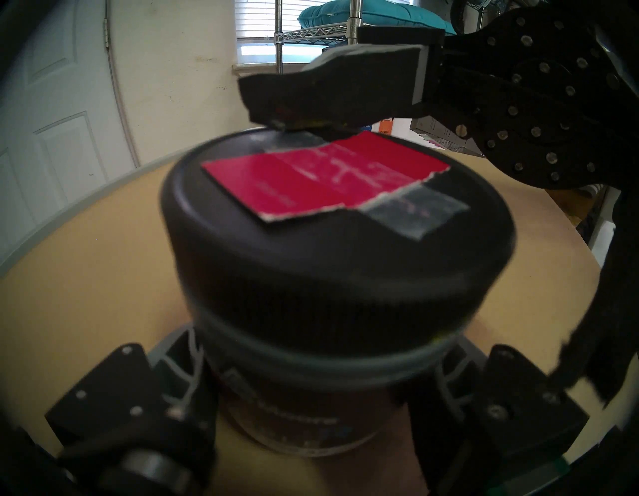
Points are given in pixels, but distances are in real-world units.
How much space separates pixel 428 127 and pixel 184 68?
3.851 feet

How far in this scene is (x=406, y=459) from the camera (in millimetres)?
73

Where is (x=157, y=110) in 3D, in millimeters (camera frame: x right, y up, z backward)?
(-543, 459, -723)

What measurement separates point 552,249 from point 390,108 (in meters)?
0.199

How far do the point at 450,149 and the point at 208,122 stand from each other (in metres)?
1.071

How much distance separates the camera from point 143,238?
16.1 cm

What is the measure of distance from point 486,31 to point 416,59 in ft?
0.129

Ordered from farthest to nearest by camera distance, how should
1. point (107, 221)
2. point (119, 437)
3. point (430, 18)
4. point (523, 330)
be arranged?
point (430, 18), point (107, 221), point (523, 330), point (119, 437)

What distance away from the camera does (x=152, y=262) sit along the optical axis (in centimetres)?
14.4

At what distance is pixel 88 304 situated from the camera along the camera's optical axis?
113 millimetres

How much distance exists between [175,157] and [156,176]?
0.047 metres

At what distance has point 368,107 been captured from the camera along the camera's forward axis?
0.085m

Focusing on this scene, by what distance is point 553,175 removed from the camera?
90 millimetres

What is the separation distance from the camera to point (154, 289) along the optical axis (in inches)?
5.01

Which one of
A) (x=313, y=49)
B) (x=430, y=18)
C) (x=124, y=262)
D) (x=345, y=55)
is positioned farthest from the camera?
(x=313, y=49)

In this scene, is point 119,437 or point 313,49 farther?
point 313,49

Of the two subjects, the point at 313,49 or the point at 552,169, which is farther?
the point at 313,49

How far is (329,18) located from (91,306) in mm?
814

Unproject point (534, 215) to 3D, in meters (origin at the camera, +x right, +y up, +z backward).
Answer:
(0.225, 0.032, -0.221)

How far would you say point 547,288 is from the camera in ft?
0.462

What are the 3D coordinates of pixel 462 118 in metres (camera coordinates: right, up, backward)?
(0.069, 0.061, -0.106)

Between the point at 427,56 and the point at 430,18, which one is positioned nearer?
the point at 427,56

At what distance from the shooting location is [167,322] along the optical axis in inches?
4.40
